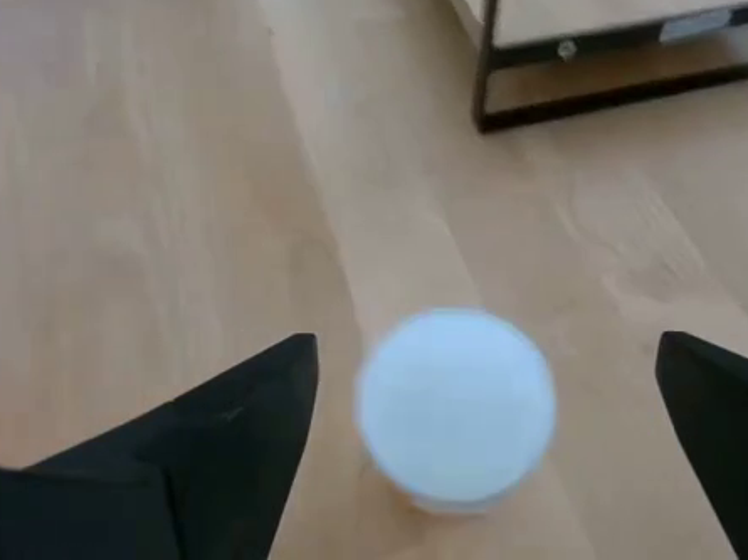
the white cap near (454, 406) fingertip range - 1.9 centimetres
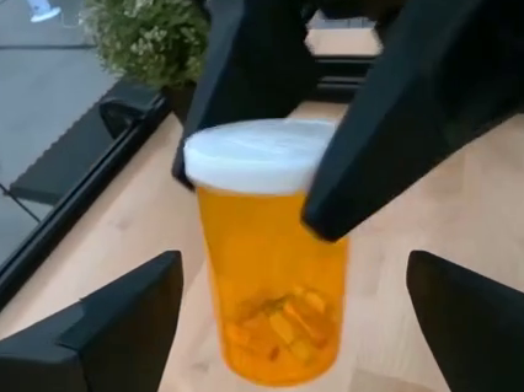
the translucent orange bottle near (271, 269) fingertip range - 1.9 centimetres
